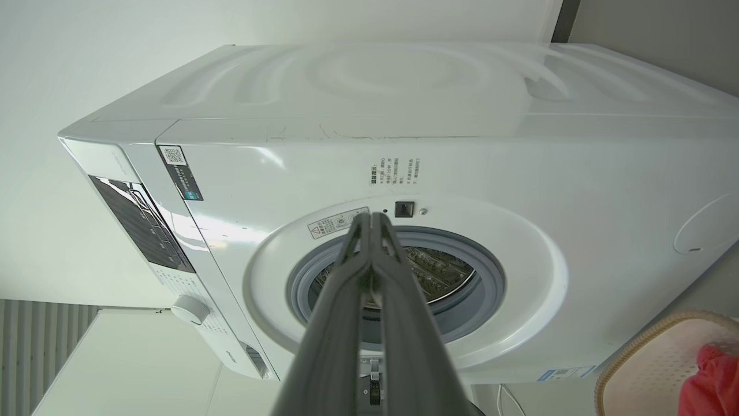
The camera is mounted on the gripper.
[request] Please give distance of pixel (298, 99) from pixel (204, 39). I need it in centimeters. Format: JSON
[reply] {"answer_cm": 59.0}
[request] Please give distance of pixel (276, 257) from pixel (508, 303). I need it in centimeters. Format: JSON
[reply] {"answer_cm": 37.5}
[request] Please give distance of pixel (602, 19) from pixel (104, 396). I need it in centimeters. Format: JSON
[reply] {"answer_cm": 213.5}
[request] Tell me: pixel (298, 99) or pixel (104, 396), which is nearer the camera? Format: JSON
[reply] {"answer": "pixel (298, 99)"}
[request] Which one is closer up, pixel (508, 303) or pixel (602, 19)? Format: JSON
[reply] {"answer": "pixel (508, 303)"}
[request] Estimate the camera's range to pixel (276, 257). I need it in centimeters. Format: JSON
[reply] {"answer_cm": 39.0}
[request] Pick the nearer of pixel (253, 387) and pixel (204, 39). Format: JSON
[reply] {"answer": "pixel (204, 39)"}
